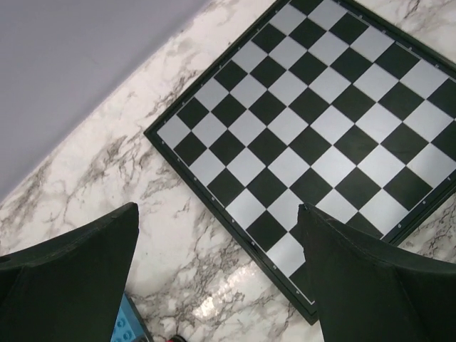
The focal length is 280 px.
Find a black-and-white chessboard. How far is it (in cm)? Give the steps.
Pixel: (313, 121)
Opposite edges: (225, 227), (421, 44)
Size in pixels = √((421 - 225)² + (227 - 44)²) = 268 px
Real size ≈ 31.4 cm
Depth = focal length × real size / size in pixels = 280 × 31.4 / 268 = 32.8 cm
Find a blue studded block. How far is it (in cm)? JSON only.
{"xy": [125, 328], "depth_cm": 33.3}
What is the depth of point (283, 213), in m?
0.323
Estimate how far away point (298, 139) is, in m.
0.334
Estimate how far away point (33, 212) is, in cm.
43.5
